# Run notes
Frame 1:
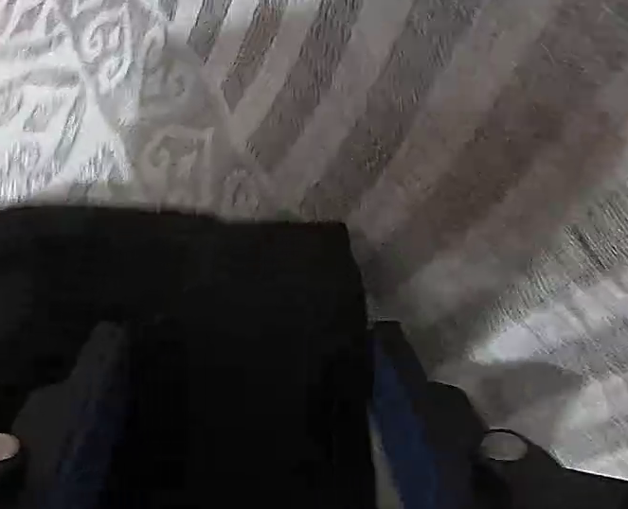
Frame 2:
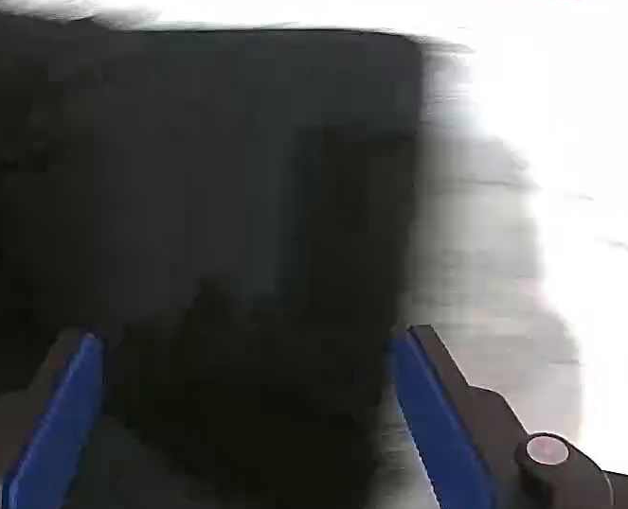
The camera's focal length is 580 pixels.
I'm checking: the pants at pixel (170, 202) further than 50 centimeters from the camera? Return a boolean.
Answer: False
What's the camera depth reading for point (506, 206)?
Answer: 23.1 centimeters
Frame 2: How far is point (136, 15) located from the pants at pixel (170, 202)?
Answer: 17.5 centimeters
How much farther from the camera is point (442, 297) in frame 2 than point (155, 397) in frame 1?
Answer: 9.1 centimeters
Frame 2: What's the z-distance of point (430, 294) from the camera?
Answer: 21.8 centimeters
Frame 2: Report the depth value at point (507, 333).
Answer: 20.4 centimeters
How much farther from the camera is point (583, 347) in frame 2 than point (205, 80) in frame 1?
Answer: 3.6 centimeters
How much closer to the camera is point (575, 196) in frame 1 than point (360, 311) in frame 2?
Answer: 11.9 centimeters
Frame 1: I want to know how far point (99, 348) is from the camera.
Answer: 10.3 centimeters
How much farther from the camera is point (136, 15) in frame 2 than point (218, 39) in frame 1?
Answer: 19.3 centimeters
